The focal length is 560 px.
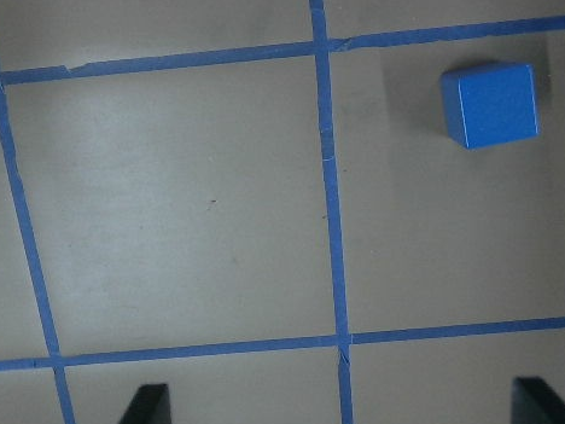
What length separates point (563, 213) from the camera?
43.9cm

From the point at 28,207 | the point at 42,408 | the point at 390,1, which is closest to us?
the point at 390,1

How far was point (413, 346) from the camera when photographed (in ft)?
1.56

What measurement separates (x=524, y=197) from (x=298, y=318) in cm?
20.6

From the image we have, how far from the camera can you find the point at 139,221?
45.4cm

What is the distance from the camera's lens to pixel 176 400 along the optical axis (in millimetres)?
500

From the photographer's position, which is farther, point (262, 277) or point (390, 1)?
point (262, 277)

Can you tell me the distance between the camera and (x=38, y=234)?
0.46 meters

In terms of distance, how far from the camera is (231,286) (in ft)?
1.53

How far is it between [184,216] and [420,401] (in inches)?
10.18

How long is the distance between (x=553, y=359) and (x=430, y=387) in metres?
0.11

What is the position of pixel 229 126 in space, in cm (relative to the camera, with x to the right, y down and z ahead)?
(-4.0, -6.6, 42.9)

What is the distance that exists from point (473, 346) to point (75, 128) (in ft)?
1.21

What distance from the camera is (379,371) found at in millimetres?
484

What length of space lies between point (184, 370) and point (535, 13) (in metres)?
0.40

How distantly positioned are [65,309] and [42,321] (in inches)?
0.92

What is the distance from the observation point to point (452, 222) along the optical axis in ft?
1.46

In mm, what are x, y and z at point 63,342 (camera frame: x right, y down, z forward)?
(-187, 111, 488)

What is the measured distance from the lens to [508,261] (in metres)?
0.45

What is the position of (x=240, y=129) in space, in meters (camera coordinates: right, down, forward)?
(-0.032, -0.063, 0.430)

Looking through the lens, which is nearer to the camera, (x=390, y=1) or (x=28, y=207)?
(x=390, y=1)

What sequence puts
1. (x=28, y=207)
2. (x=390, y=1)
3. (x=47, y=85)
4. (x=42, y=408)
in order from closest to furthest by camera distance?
(x=390, y=1), (x=47, y=85), (x=28, y=207), (x=42, y=408)

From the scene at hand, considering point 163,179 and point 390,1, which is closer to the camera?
point 390,1
